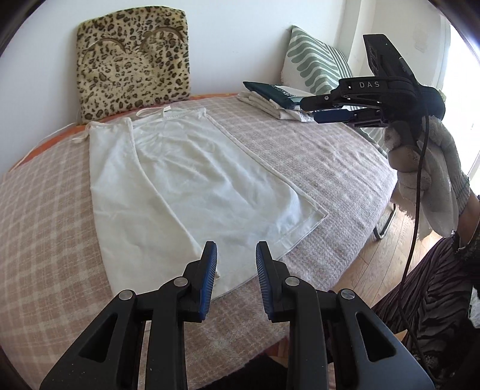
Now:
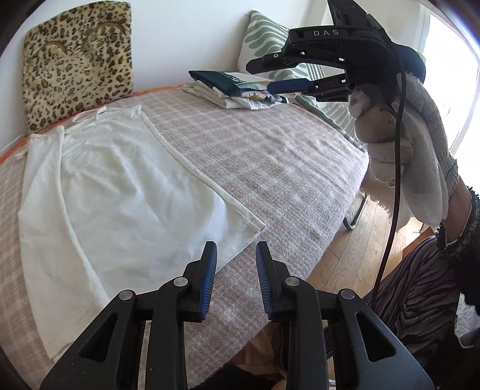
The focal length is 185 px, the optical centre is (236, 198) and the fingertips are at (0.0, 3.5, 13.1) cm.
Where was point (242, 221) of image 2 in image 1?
[312, 208]
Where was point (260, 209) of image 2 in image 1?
[322, 202]
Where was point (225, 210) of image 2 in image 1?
[298, 200]
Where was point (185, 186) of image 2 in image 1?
[265, 180]
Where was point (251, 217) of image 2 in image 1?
[318, 206]
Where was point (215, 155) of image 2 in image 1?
[282, 158]
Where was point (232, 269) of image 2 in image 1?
[307, 242]
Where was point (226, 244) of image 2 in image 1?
[302, 224]
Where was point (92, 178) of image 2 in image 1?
[178, 165]
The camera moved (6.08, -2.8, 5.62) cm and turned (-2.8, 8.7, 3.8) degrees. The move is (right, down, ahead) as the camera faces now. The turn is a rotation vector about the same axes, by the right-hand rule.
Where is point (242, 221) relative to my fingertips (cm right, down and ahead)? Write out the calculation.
Match in image 1: (312, 208)
Lens distortion: too large to triangulate
Estimated depth ~ 19.9 cm
Right of the camera = (x - centre x) * depth / focal length = (242 - 236) * 19.9 / 185 = 0.6 cm
Down from the camera = (y - centre y) * depth / focal length = (221 - 198) * 19.9 / 185 = 2.5 cm
From the fingertips = (right, down, depth) - fingertips = (0.6, 2.5, 19.9) - (0.0, 3.5, 13.1) = (0.6, -1.0, 6.8) cm
Between the fingers? no
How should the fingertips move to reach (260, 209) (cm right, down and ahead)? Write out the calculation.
Match in image 1: (322, 202)
Lens distortion: too large to triangulate
Estimated depth ~ 22.3 cm
Right of the camera = (x - centre x) * depth / focal length = (260 - 236) * 22.3 / 185 = 2.9 cm
Down from the camera = (y - centre y) * depth / focal length = (209 - 198) * 22.3 / 185 = 1.3 cm
From the fingertips = (right, down, depth) - fingertips = (2.9, 1.3, 22.3) - (0.0, 3.5, 13.1) = (2.9, -2.2, 9.2) cm
Between the fingers? no
